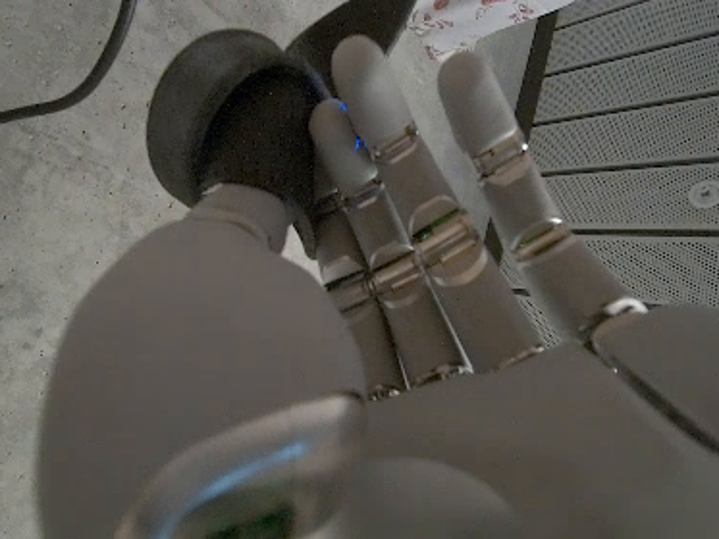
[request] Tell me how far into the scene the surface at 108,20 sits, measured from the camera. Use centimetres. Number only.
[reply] 69.2
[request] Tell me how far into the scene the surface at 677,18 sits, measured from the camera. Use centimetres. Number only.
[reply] 125.4
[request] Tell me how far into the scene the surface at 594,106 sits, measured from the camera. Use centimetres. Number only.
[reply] 130.4
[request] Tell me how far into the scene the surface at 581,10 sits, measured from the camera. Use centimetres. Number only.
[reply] 145.9
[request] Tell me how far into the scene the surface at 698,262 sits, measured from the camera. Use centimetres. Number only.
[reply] 102.2
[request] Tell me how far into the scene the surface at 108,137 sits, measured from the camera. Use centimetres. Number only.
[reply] 70.8
